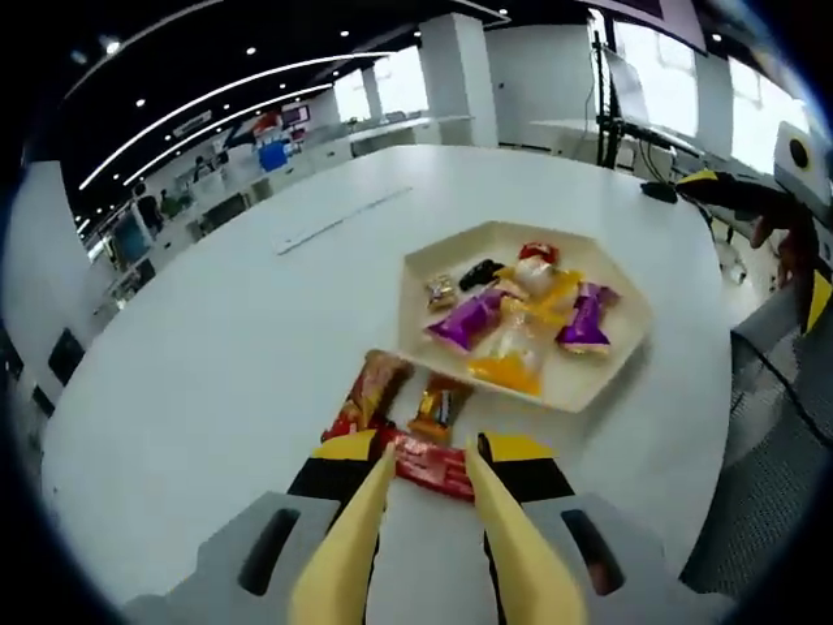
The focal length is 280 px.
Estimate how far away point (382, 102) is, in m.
4.475
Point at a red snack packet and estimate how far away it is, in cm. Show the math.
Location: (383, 374)
Edge pixels: (349, 392), (387, 413)
Size in pixels = sqrt((387 - 349)**2 + (413 - 392)**2) = 43 px
Actual size ~ 2.9 cm
Depth = focal length * actual size / size in pixels = 280 * 2.9 / 43 = 18.9 cm
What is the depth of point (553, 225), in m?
0.328
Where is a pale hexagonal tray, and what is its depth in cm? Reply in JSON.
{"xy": [574, 378], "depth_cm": 16.4}
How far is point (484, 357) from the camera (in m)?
0.174
